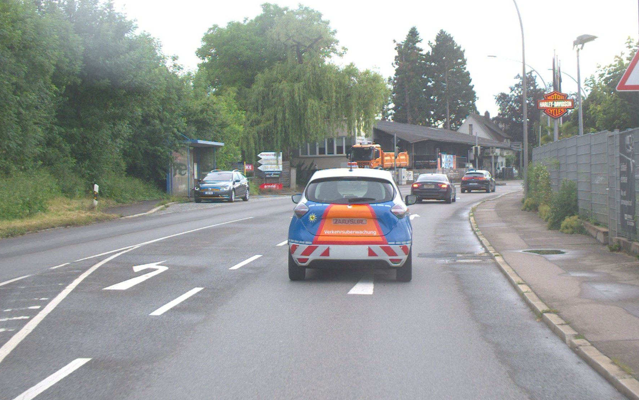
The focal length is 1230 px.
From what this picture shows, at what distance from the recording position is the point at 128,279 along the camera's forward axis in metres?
17.0

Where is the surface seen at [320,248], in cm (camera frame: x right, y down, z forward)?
(1, 61, 1585)

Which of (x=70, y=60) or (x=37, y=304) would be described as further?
(x=70, y=60)

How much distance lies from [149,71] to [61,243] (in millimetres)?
25277

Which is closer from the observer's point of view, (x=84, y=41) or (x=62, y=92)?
(x=62, y=92)

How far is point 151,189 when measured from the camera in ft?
185

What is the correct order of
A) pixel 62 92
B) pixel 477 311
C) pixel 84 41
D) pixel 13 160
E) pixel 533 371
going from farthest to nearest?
pixel 84 41 → pixel 62 92 → pixel 13 160 → pixel 477 311 → pixel 533 371

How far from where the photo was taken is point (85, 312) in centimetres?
1301

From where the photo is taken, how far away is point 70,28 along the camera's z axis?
45.6 m

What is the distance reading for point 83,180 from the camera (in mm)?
44938

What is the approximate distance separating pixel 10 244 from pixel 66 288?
9.75 m

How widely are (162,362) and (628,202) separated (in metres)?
14.3

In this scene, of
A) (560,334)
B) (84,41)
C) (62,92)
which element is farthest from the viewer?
(84,41)

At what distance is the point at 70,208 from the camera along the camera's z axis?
3918 cm

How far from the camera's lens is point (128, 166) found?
2265 inches

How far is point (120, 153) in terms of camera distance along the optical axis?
1963 inches

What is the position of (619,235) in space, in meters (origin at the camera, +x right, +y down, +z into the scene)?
(5.72, 0.67, 23.39)

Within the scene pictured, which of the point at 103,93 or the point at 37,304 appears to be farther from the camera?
the point at 103,93

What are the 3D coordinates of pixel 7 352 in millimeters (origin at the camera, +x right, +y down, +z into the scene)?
(-2570, 1247, 10140)

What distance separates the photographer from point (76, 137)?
156ft

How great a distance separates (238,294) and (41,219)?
18866 mm

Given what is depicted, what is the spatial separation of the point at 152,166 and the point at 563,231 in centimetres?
3431

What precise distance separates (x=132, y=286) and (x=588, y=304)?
231 inches
